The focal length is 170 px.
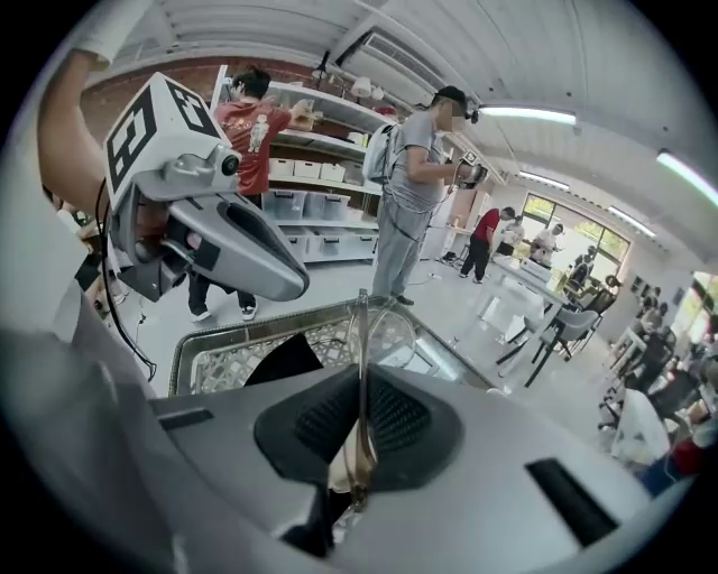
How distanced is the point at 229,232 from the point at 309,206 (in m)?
1.714

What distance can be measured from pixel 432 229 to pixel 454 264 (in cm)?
108.5

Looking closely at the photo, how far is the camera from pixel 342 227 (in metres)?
2.087

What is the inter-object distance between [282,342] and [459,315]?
74.44 inches

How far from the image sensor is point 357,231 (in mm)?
2088

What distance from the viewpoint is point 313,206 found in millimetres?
1582

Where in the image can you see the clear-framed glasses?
(385, 331)

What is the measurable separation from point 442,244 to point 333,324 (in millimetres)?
3440

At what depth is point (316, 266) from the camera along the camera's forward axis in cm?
206.3

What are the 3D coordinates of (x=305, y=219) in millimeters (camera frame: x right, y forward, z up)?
(-607, 1614, 642)

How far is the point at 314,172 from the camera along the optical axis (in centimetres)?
142.2

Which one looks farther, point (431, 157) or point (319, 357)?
point (431, 157)

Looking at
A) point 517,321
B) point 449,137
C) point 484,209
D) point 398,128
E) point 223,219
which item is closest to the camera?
point 223,219

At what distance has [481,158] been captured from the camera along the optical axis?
2772mm

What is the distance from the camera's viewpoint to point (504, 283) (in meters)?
1.275

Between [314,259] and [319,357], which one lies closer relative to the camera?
[319,357]

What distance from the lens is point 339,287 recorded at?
1764 millimetres

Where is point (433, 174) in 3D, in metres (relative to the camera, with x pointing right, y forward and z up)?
(0.344, 0.724, 0.538)

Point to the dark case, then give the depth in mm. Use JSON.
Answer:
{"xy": [281, 361], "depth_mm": 272}
